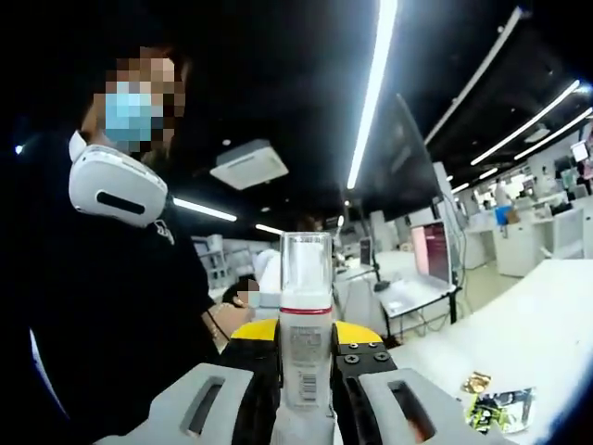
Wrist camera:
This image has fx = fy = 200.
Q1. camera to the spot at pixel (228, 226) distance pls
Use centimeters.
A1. 553.1cm

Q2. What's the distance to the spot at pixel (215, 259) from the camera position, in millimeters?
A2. 5107mm

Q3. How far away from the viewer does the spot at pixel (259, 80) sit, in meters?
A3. 1.534m

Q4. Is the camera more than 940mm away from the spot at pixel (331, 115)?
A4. yes

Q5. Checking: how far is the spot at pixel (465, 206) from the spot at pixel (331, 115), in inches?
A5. 175.5in

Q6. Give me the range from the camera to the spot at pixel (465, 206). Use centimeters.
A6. 406.0cm

